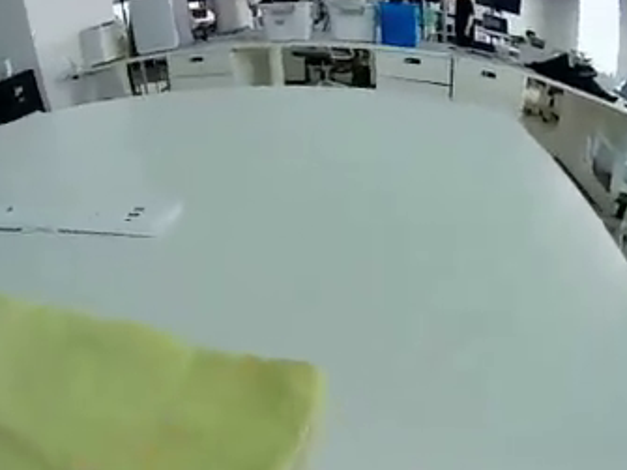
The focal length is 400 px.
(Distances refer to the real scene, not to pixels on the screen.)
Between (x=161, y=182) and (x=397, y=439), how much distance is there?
354mm

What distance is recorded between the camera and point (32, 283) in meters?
0.260

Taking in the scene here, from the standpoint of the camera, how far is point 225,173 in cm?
42.4

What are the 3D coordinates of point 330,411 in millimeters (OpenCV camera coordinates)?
(11, 85, 180)

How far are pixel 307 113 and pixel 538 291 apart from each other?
464 mm

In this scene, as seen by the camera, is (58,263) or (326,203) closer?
(58,263)

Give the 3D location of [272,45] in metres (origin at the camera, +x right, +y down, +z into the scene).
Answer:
(-0.168, -1.023, 1.940)

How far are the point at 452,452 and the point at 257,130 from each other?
48.8 cm

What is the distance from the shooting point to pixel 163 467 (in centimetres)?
14.2

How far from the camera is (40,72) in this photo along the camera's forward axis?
1.999m

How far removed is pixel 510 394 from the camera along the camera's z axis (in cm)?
18.9

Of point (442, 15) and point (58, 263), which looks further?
point (442, 15)

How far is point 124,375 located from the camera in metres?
0.185

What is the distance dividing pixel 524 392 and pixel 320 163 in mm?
321

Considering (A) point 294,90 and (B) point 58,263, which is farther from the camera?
(A) point 294,90

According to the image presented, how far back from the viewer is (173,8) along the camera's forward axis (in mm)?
1896

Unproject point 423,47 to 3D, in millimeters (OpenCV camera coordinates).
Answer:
(640, -1033, 1938)

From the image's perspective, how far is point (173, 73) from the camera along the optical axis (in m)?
2.041

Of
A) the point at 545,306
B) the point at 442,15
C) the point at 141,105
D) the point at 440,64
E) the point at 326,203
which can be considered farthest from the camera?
the point at 442,15

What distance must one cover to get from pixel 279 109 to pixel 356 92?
195 millimetres

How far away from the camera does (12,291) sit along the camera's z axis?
251mm

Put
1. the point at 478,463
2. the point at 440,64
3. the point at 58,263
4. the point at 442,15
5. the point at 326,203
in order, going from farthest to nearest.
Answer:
the point at 442,15, the point at 440,64, the point at 326,203, the point at 58,263, the point at 478,463

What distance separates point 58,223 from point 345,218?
28.2cm
